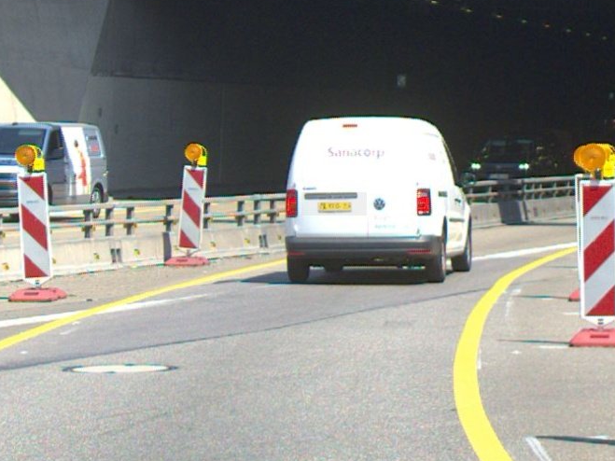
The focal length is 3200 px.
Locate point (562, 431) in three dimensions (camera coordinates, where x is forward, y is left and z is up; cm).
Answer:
(1736, -137, -107)

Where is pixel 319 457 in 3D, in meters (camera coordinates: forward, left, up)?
(15.80, -0.06, -1.11)

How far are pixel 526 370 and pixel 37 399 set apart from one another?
4.23 m

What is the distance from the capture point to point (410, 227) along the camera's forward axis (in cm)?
3438

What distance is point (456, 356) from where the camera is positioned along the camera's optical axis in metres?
23.1

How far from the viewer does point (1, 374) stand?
21.1 m

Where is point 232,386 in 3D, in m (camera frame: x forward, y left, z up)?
(20.24, 0.47, -0.98)

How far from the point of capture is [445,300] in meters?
31.6

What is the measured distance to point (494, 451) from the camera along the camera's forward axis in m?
16.2

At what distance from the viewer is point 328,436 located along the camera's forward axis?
55.0 feet

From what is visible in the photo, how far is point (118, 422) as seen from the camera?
17623mm

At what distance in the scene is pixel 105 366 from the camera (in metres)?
22.1

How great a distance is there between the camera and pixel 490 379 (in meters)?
21.2
